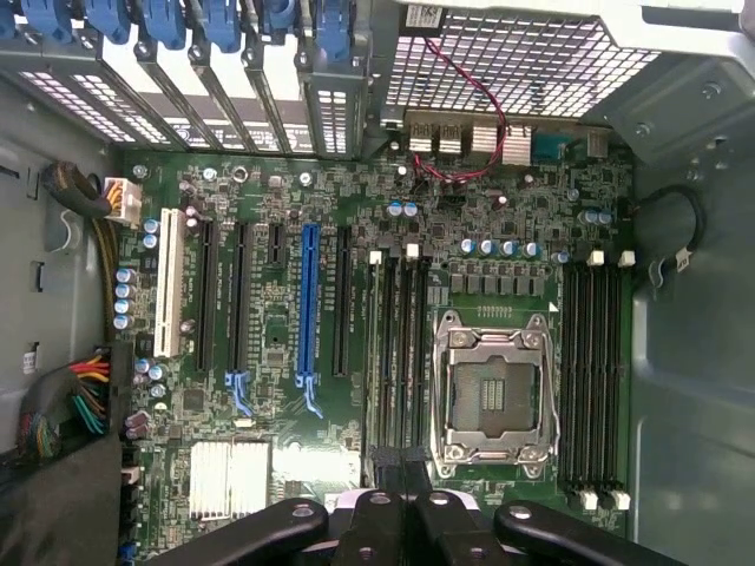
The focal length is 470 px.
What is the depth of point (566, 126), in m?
0.272
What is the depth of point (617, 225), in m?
0.302
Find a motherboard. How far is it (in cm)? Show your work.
Location: (323, 311)
Endpoints: (136, 354), (628, 350)
Size in pixels = √((628 − 136)² + (354 − 350)²) = 492 px
Actual size ≈ 30.8 cm
Depth = focal length × actual size / size in pixels = 470 × 30.8 / 492 = 29.4 cm
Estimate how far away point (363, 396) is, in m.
0.286
